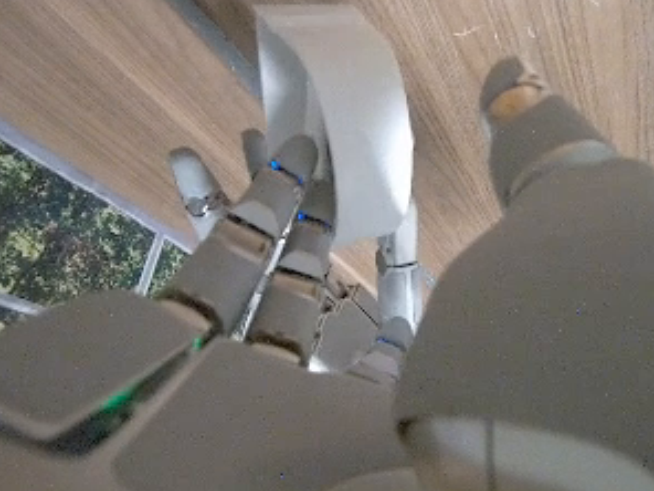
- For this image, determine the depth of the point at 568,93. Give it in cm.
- 36.4 centimetres
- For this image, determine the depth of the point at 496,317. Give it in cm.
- 5.8 centimetres
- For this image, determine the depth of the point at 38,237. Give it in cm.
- 53.2 centimetres
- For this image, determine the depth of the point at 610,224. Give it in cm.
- 5.8 centimetres
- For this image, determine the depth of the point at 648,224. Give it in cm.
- 5.6 centimetres
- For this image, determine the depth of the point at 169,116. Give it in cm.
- 46.6 centimetres
